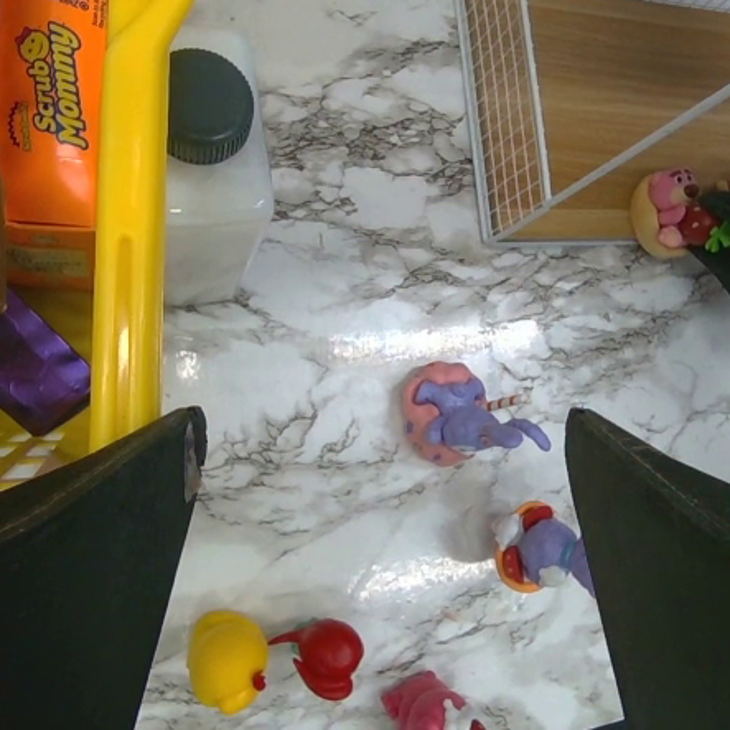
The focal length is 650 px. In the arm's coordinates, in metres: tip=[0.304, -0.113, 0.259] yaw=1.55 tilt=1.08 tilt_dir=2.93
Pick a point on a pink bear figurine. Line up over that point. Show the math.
Pink bear figurine: at (422, 704)
Where the gripper would land: (259, 440)
Gap right in the image ≈ 0.088 m
Gap up in the image ≈ -0.143 m
Image right, in the arm's axes = (cos(yaw), sin(yaw)) = (cos(1.55), sin(1.55)) = (0.021, 1.000)
Image up, in the arm's axes = (-sin(yaw), cos(yaw)) = (-1.000, 0.021)
Move = gap right · image right + gap up · image up = 0.088 · (0.021, 1.000) + (-0.143) · (-1.000, 0.021) = (0.145, 0.085) m
Target = tip + move = (0.304, -0.113) + (0.145, 0.085) = (0.449, -0.028) m
Length of the move = √(0.145² + 0.085²) = 0.168 m
Lined up already (within 0.02 m)? 0.168 ≥ 0.02, so no
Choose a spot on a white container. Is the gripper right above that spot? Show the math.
White container: at (219, 203)
Where the gripper would land: (259, 440)
Gap right in the image ≈ -0.036 m
Gap up in the image ≈ 0.078 m
Image right, in the arm's axes = (cos(yaw), sin(yaw)) = (cos(1.55), sin(1.55)) = (0.021, 1.000)
Image up, in the arm's axes = (-sin(yaw), cos(yaw)) = (-1.000, 0.021)
Move = gap right · image right + gap up · image up = -0.036 · (0.021, 1.000) + 0.078 · (-1.000, 0.021) = (-0.079, -0.034) m
Target = tip + move = (0.304, -0.113) + (-0.079, -0.034) = (0.225, -0.147) m
Length of the move = √((-0.079)² + (-0.034)²) = 0.086 m
Lined up (within 0.02 m)? 0.086 ≥ 0.02, so no
